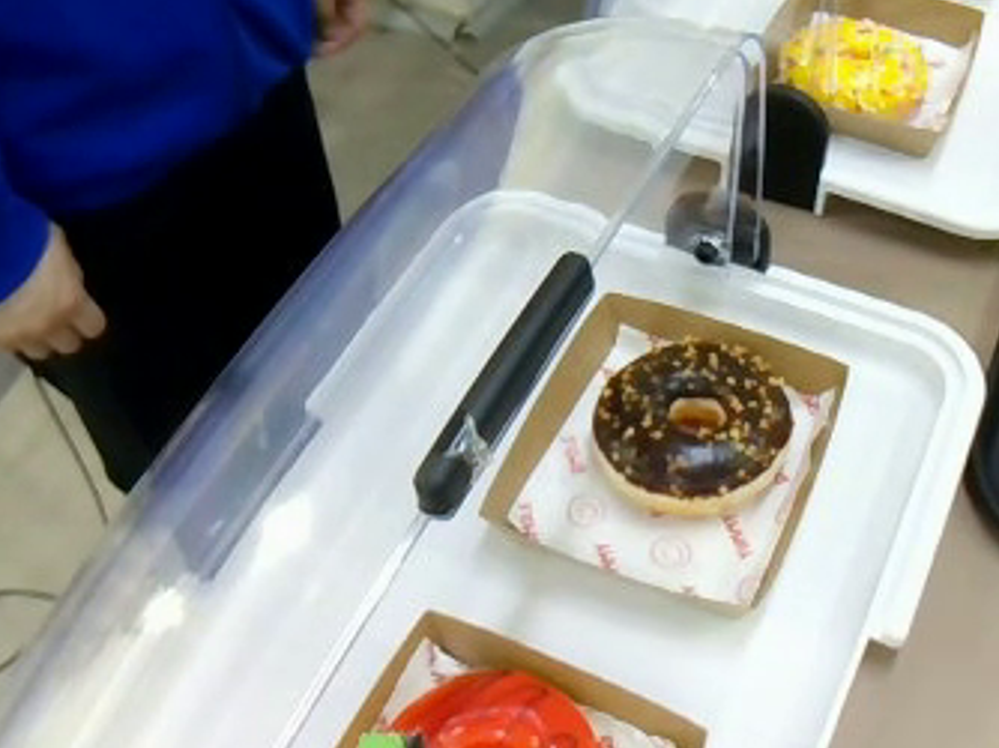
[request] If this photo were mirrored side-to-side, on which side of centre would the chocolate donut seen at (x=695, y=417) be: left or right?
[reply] left
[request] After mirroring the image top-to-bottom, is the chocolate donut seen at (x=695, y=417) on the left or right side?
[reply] right
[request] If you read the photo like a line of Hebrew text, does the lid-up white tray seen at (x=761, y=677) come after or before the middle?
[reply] before
